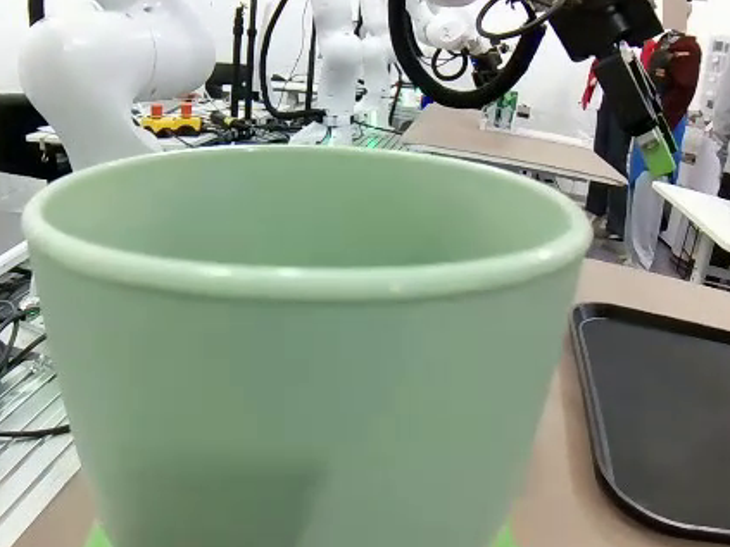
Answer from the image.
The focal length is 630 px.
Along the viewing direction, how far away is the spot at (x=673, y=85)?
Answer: The camera is 3090 millimetres from the spot at (x=673, y=85).
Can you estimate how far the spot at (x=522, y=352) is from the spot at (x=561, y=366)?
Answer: Straight line: 488 millimetres.
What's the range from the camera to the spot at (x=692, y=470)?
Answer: I'd estimate 398 millimetres.
